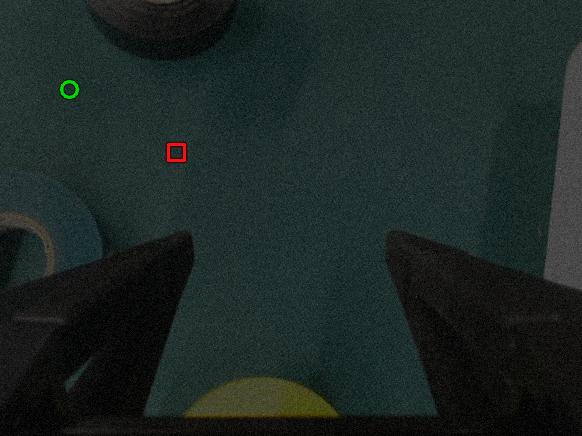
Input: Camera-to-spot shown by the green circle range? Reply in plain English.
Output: In this image, the depth of the spot shown by the green circle is roughly 25.4cm.
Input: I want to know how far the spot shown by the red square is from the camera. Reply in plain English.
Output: From where the picture was taken, the spot shown by the red square is about 25.5cm away.
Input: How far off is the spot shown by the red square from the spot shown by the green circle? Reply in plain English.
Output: As the crow flies, the spot shown by the green circle to the spot shown by the red square is 5.3cm.
